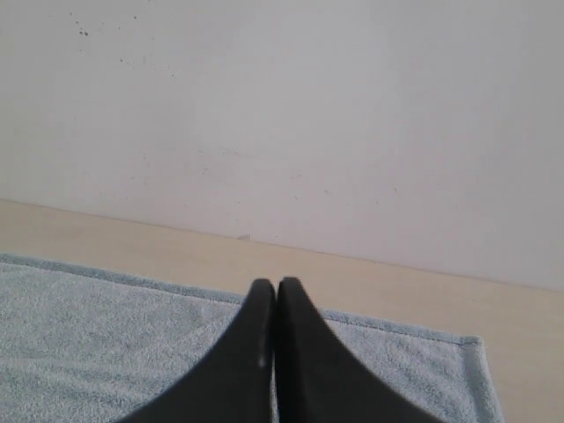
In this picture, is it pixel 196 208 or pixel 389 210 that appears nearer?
pixel 389 210

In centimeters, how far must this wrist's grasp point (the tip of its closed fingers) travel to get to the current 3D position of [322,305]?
45.6

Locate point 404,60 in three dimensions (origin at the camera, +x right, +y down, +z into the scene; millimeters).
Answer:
(168, -180, 589)

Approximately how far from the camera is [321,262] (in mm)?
677

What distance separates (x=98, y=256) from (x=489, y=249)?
1.897ft

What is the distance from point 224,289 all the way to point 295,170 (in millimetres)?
214

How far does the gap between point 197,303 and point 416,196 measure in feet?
1.142

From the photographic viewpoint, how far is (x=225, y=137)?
68.5cm

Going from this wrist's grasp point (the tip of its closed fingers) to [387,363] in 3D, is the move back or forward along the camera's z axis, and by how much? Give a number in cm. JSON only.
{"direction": "forward", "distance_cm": 34.2}

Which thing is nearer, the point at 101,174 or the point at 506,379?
the point at 506,379

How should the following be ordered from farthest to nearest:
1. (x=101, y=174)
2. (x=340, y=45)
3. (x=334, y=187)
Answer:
(x=101, y=174), (x=334, y=187), (x=340, y=45)

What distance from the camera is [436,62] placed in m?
0.581

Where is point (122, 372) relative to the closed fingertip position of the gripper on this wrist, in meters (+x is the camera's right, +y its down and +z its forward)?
(-0.152, 0.140, 0.302)

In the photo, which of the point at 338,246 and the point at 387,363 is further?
the point at 338,246

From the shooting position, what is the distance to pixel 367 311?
21.80 inches

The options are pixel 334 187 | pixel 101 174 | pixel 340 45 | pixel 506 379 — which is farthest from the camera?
pixel 101 174

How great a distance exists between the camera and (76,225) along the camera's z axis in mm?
746

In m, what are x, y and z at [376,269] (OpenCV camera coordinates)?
(0.148, 0.116, 0.668)

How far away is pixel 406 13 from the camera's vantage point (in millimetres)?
570

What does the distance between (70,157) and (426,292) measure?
0.622m

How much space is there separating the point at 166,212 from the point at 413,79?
0.453 metres

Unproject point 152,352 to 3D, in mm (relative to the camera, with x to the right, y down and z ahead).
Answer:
(-132, 164, 451)

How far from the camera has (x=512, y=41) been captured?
55.4 cm

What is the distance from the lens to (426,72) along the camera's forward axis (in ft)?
1.931

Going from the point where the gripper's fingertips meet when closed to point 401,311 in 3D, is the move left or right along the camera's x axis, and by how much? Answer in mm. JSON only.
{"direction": "right", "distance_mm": 156}

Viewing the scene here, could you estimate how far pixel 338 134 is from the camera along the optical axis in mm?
642
